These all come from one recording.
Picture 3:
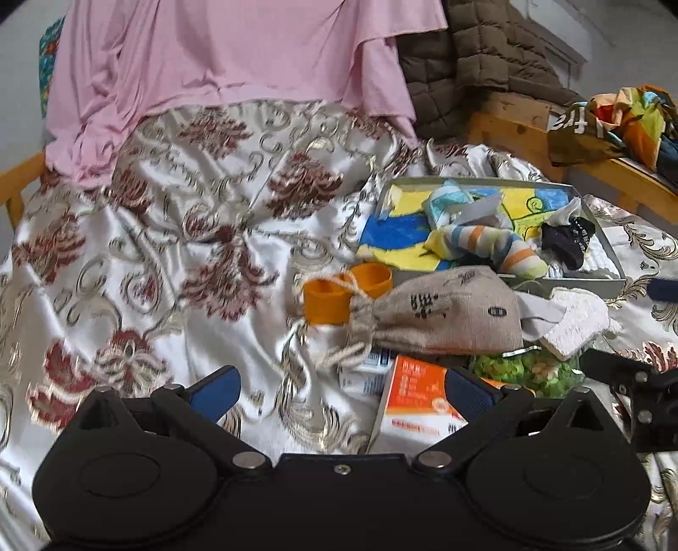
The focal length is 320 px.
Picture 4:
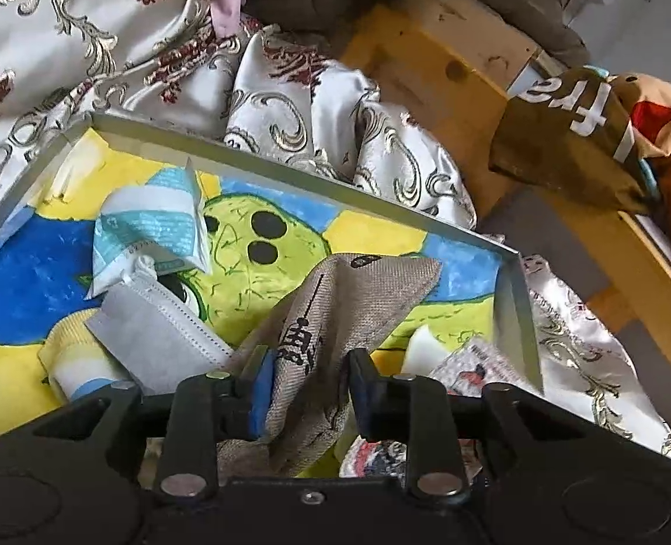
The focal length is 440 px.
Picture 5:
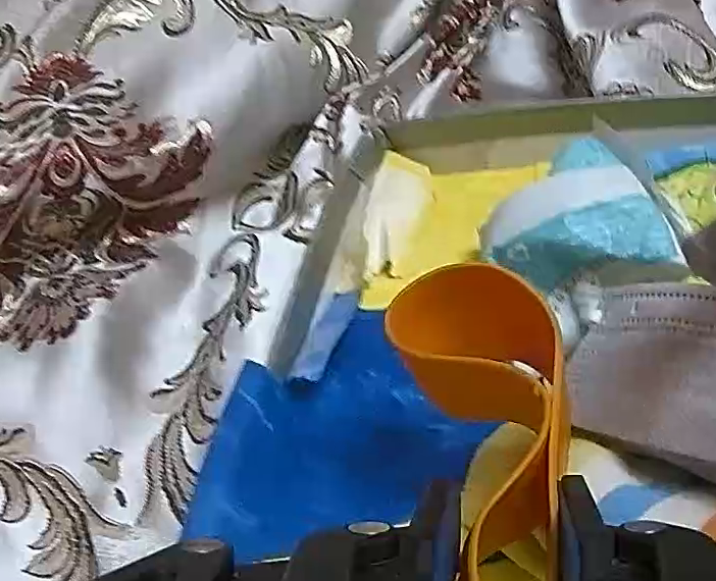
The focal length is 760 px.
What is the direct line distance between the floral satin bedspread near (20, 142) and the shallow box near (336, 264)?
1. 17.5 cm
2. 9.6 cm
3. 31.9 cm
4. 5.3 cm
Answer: 1. 17.5 cm
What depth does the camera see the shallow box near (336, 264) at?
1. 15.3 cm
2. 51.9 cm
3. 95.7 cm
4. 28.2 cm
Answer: 4. 28.2 cm
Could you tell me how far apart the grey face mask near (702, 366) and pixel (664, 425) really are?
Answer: 1.7 cm
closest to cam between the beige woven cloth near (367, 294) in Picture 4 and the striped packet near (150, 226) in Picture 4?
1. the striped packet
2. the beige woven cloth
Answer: 2. the beige woven cloth
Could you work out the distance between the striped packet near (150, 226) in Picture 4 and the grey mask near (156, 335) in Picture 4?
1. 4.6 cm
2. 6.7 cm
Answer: 2. 6.7 cm
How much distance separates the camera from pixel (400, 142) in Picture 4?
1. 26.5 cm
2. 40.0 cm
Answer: 2. 40.0 cm
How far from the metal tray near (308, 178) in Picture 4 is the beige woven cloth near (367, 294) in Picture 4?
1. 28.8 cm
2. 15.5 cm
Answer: 2. 15.5 cm
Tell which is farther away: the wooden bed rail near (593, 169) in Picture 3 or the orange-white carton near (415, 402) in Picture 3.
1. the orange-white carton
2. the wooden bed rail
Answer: 2. the wooden bed rail
